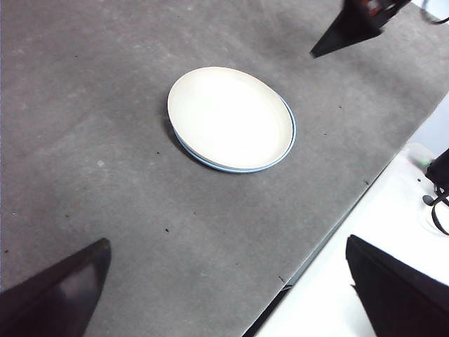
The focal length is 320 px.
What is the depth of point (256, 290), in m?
0.394
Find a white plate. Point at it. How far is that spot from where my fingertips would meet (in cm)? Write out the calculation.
Where the fingertips would meet: at (232, 245), depth: about 12.3 cm
White plate: at (236, 126), depth: about 51.4 cm
Ahead = object depth - fingertip depth = 51.4 - 12.3 = 39.1 cm
Right of the fingertips: about 0.9 cm
Down from the fingertips: about -9.9 cm
Straight-line distance = sqrt(ahead^2 + right^2 + down^2) = sqrt(39.1^2 + 0.9^2 + (-9.9)^2) = 40.3 cm
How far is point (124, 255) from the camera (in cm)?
38.7
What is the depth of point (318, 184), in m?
0.495
